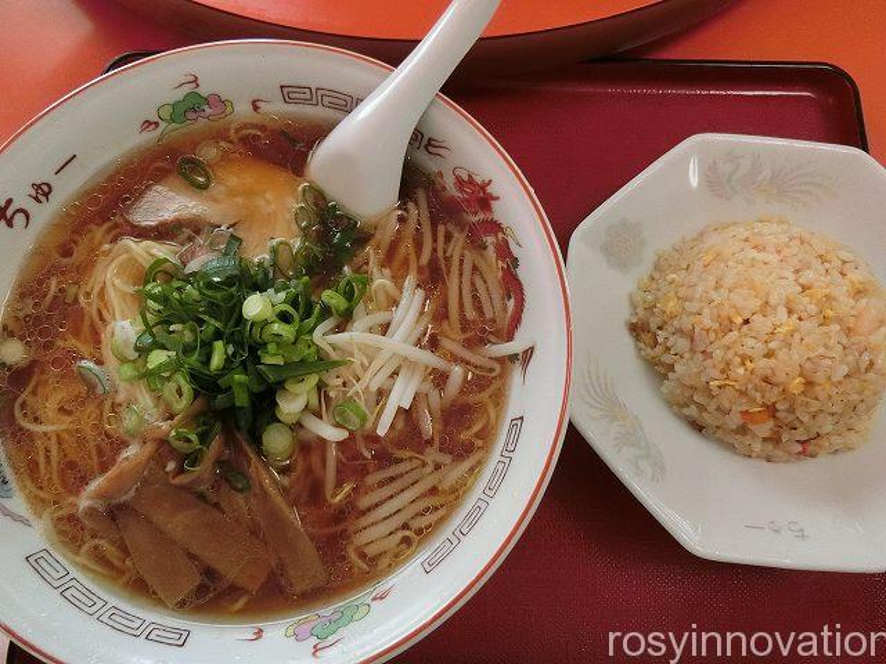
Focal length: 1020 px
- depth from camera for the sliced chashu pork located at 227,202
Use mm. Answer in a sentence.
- The distance between the lens and the sliced chashu pork located at 227,202 is 377 mm.
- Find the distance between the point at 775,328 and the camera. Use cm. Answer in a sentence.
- Relative to the camera, the point at 775,328 sits at a depth of 39.4 cm.
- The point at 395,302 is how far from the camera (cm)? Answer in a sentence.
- The distance between the lens and the point at 395,302 is 37.6 cm.
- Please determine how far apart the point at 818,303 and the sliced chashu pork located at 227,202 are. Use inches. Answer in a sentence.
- As the crow flies, the point at 818,303 to the sliced chashu pork located at 227,202 is 9.0 in.
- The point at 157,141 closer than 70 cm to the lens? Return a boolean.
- true
